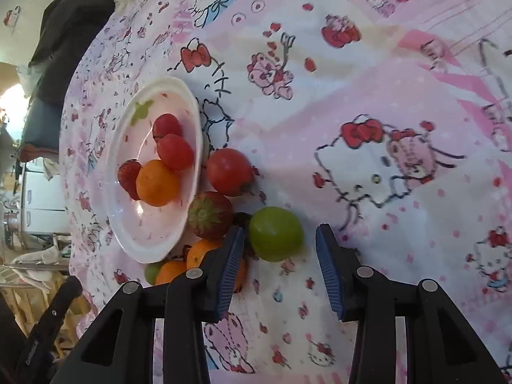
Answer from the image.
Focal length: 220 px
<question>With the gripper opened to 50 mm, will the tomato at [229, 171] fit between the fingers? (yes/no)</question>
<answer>yes</answer>
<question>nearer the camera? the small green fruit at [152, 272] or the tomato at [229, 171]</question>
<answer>the tomato</answer>
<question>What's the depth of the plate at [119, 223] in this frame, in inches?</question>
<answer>8.7 in</answer>
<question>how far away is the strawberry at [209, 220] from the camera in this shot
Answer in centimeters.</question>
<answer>13.1 cm</answer>
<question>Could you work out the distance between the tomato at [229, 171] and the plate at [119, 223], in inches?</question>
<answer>7.9 in</answer>
